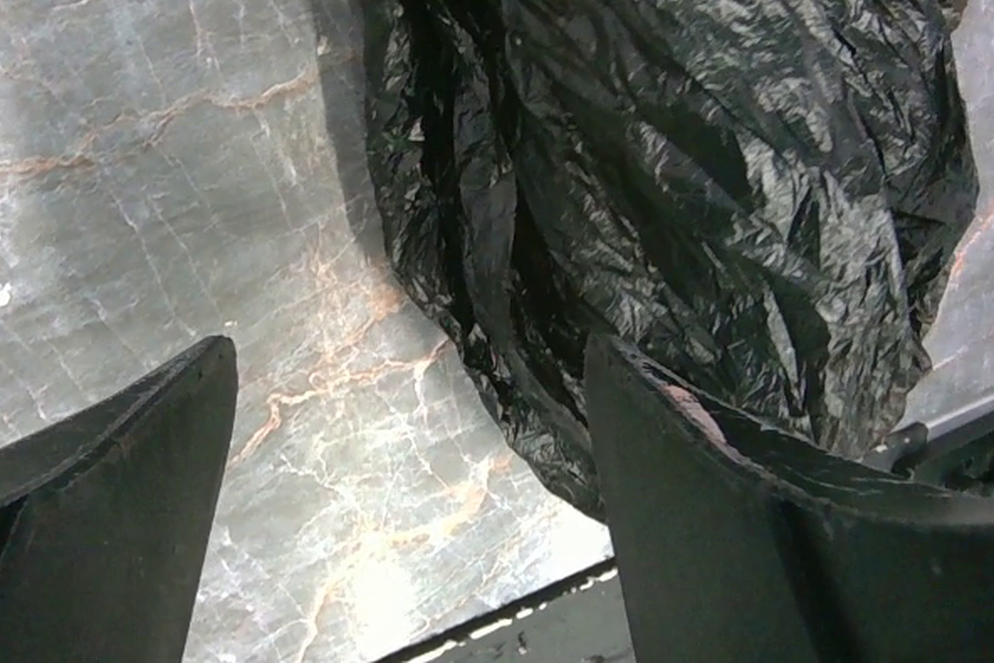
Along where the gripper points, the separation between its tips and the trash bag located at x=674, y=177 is 3.1 cm.
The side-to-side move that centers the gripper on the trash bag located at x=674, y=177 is 5.7 cm right.
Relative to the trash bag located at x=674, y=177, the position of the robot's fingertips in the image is lower.
